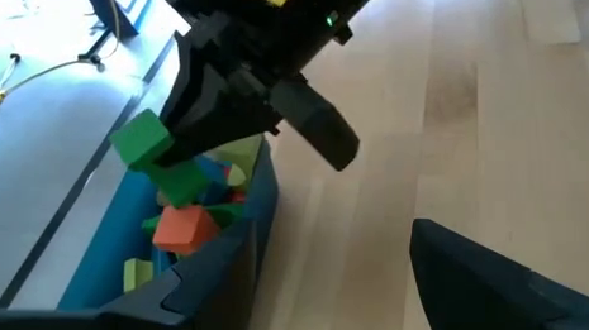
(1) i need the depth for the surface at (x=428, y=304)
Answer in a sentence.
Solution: The estimated depth of the surface at (x=428, y=304) from the camera is 0.093 m.
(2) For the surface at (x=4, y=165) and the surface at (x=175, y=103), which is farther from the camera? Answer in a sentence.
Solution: Comparing the surface at (x=4, y=165) with the surface at (x=175, y=103), the object at greater depth is the surface at (x=4, y=165).
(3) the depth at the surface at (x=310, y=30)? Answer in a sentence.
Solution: The surface at (x=310, y=30) has a depth from the camera of 0.238 m.
